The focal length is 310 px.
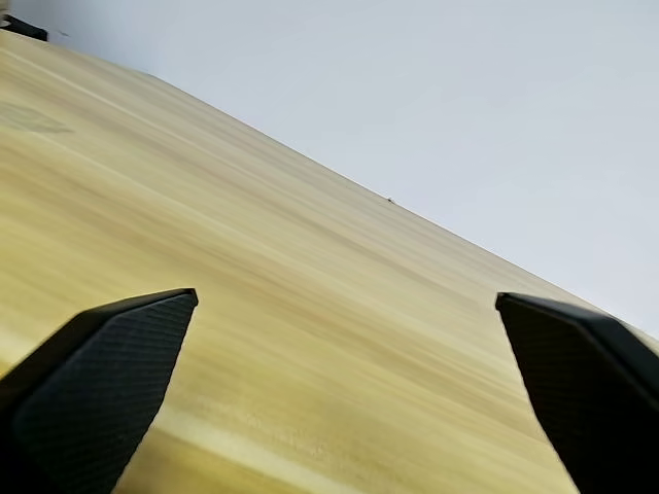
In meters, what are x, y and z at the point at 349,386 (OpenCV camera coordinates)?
(0.007, 0.063, 0.164)

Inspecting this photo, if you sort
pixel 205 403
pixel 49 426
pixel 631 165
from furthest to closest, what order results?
pixel 631 165 → pixel 205 403 → pixel 49 426

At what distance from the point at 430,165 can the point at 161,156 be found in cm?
51.0

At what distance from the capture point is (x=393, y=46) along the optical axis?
57.0 cm

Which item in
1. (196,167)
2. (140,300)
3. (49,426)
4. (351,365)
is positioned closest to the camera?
(49,426)

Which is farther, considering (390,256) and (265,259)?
(390,256)

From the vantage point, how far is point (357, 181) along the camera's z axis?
2.248 ft

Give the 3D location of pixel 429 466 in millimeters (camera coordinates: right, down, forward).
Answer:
(43, 92, 143)

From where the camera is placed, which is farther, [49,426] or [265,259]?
[265,259]

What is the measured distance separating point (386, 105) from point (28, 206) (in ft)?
1.945

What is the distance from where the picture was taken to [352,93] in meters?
0.612

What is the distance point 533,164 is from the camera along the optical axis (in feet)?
2.010

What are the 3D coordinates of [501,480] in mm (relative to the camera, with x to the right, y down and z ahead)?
(83, 106, 155)

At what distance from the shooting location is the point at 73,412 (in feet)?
0.173

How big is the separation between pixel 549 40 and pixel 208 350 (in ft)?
2.346

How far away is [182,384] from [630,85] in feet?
2.604

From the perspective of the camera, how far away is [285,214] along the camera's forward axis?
0.340 meters

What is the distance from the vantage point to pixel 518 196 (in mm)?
641

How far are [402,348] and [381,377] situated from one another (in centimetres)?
4.5

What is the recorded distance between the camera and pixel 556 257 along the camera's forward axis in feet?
2.236

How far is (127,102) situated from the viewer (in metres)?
0.389

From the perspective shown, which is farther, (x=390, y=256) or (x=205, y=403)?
(x=390, y=256)

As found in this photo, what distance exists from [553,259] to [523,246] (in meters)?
0.073
